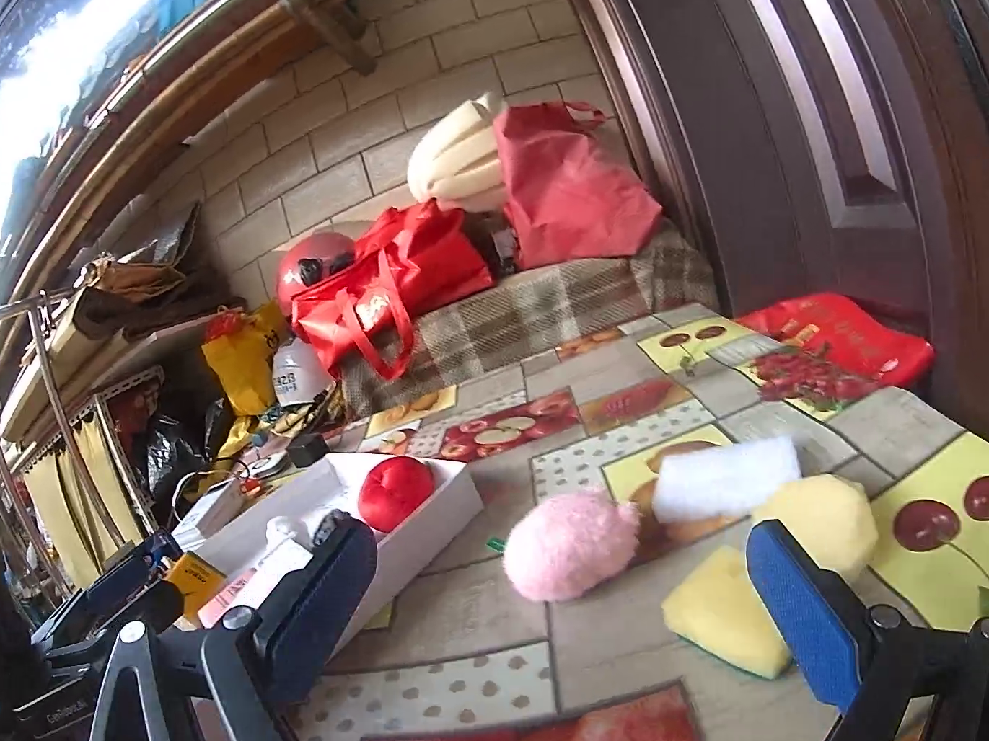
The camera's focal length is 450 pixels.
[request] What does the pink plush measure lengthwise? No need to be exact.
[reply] Best guess, 3 inches.
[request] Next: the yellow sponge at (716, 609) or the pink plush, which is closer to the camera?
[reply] The yellow sponge, by the look of it.
